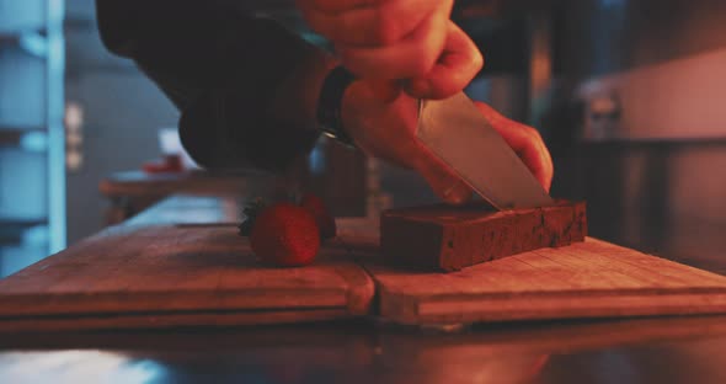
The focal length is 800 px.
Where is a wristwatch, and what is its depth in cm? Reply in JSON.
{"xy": [335, 105], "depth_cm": 57.0}
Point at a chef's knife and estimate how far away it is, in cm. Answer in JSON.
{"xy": [478, 153], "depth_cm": 50.4}
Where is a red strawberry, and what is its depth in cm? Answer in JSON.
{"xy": [284, 235], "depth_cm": 44.4}
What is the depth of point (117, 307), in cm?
39.0
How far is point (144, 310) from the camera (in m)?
0.391
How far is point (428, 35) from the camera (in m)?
0.361
